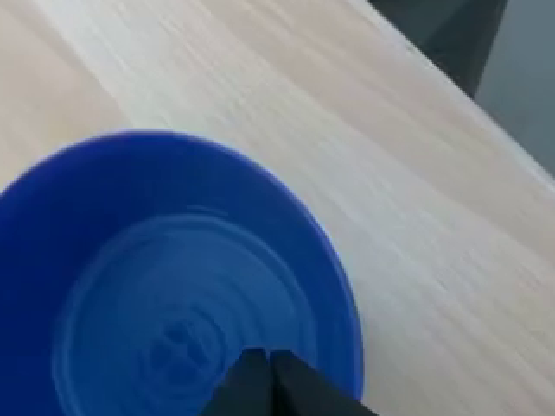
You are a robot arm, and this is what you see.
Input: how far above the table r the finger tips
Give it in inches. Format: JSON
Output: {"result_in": 3.1}
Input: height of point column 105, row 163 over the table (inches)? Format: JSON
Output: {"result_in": 2.4}
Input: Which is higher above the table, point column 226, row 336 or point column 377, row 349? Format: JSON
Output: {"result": "point column 226, row 336"}
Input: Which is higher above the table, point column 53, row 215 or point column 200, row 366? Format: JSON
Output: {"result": "point column 53, row 215"}
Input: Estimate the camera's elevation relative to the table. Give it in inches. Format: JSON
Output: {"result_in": 7.4}
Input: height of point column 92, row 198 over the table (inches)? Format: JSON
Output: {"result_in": 2.2}
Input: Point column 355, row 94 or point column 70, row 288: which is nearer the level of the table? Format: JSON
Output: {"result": "point column 355, row 94"}
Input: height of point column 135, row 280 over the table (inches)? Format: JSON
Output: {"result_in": 1.6}
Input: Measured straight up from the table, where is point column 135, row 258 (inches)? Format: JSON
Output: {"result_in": 1.7}
